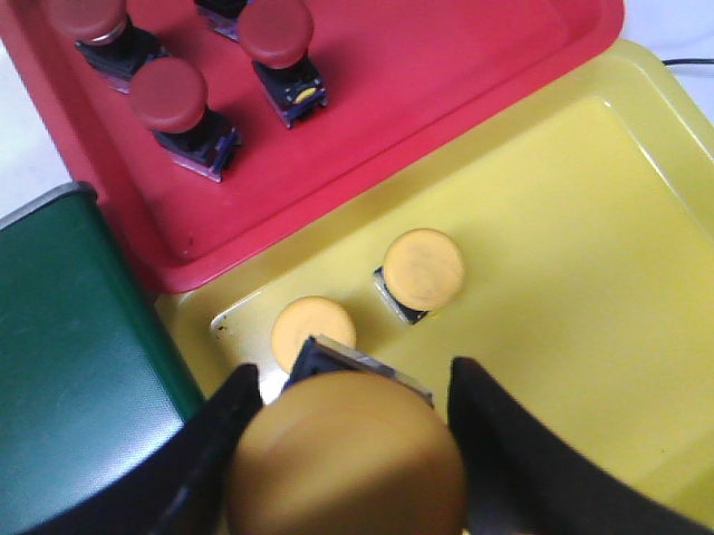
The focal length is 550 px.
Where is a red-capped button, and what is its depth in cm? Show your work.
Location: (273, 27)
Endpoints: (239, 34), (311, 34)
Apparent size = 311 - 239 = 72 px
Actual size: about 3.6 cm
Distance from the camera = focal length * actual size / apparent size = 550 * 3.6 / 72 = 27.5 cm
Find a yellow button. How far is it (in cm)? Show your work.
Location: (422, 266)
Endpoints: (395, 240), (452, 297)
Apparent size = sqrt((452 - 395)^2 + (297 - 240)^2) = 81 px
Actual size: about 3.6 cm
Distance from the camera = focal length * actual size / apparent size = 550 * 3.6 / 81 = 24.4 cm
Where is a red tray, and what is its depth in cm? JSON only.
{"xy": [417, 71], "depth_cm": 35.1}
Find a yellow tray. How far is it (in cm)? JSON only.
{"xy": [573, 201], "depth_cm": 33.2}
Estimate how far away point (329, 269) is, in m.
0.324
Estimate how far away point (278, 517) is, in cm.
6.4
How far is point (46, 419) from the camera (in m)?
0.245
